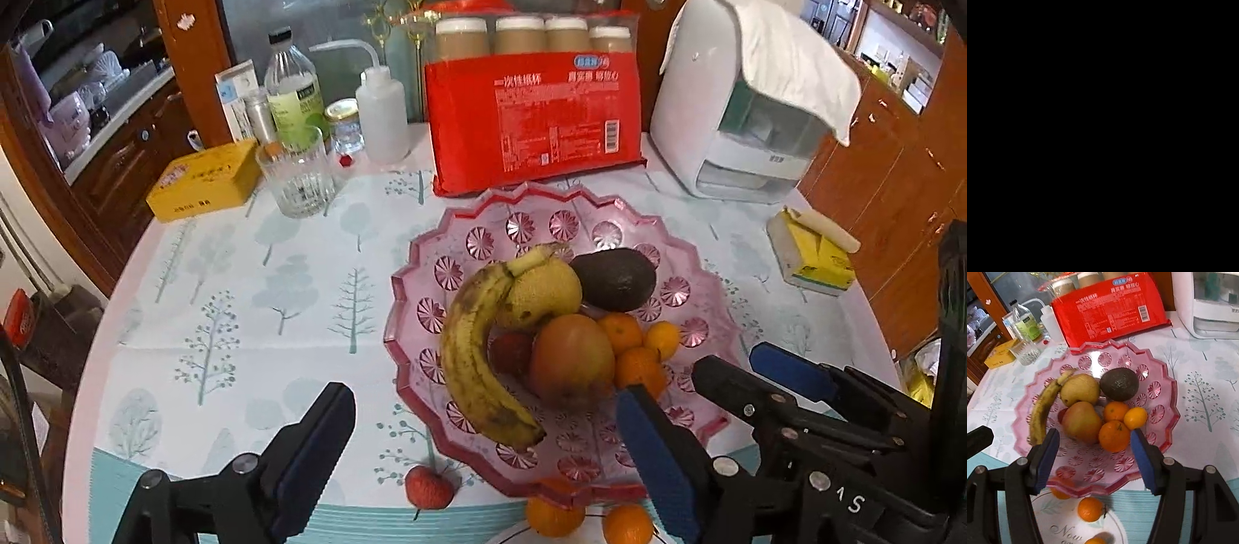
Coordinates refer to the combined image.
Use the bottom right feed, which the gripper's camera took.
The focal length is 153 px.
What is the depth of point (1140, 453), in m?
0.089
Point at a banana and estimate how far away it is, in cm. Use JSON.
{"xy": [1042, 412], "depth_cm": 24.5}
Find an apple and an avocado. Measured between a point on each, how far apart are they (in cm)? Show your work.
Apple: at (1082, 422), depth ≈ 20.8 cm
Avocado: at (1119, 384), depth ≈ 23.3 cm
Gap in the image plane ≈ 7.7 cm
Depth gap = 23.3 - 20.8 = 2.5 cm
Straight-line distance = √(gap in the image plane² + depth gap²) = √(7.7² + 2.5²) = 8.1 cm
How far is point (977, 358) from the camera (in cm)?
109.2
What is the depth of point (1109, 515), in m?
0.173
